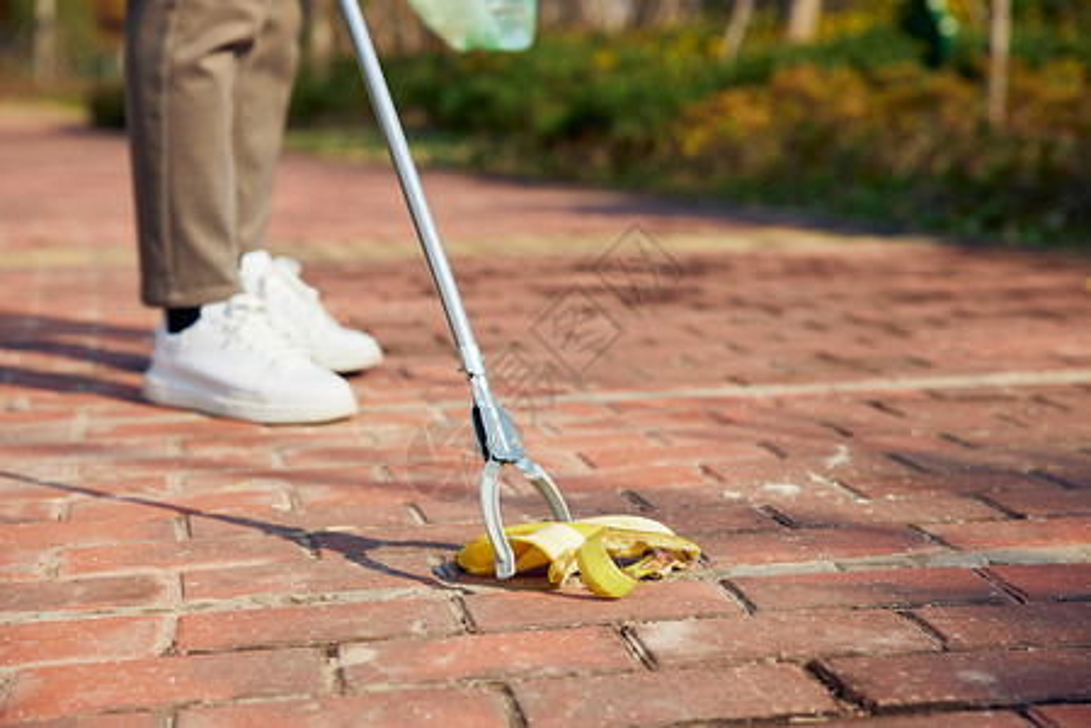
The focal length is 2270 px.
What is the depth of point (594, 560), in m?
1.676
